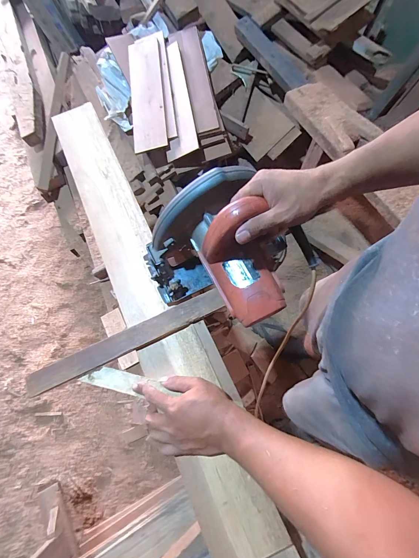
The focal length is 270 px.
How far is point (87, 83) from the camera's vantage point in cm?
127.4

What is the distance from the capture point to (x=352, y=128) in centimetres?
78.4

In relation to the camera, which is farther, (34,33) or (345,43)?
(34,33)

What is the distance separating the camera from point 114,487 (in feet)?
3.462

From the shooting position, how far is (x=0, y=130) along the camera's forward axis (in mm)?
1700

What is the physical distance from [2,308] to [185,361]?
1.280m

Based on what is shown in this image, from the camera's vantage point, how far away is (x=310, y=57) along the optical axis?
109.5 centimetres

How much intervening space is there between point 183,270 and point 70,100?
4.332 ft

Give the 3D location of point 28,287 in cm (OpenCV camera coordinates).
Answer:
(-91.3, 4.4, 134.4)

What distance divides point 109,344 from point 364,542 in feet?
1.300

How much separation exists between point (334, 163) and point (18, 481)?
1.480 meters

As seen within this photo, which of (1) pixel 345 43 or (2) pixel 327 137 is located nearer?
(2) pixel 327 137

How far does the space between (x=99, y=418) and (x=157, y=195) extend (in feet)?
3.260

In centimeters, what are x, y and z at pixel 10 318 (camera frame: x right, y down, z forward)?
(-96.0, 19.3, 128.1)

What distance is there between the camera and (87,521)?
1011 mm

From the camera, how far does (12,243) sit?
1444 mm

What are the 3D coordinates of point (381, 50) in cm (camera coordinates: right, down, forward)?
(66.5, -89.1, 110.8)

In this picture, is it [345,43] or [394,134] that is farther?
[345,43]

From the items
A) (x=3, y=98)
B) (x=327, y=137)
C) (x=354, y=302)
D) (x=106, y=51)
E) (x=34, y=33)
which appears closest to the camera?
(x=354, y=302)

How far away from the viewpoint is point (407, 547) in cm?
20.8

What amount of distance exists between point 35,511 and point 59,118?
4.481 feet

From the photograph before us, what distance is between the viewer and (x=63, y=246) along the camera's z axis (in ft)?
4.635

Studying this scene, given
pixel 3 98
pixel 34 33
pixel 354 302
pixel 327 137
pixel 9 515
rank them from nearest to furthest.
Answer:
pixel 354 302
pixel 327 137
pixel 9 515
pixel 34 33
pixel 3 98
